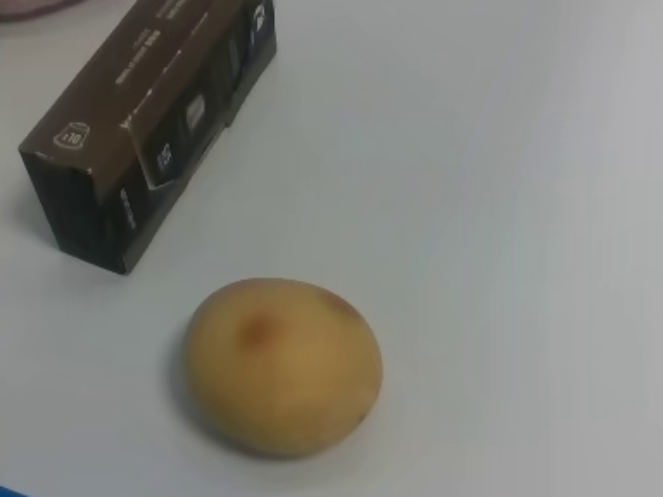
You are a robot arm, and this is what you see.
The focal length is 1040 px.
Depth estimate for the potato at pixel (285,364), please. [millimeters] 360mm.
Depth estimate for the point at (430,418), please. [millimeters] 404mm.
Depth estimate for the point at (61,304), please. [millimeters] 439mm.
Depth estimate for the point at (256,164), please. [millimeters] 484mm.
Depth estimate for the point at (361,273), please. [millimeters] 446mm.
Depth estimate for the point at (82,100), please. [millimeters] 413mm.
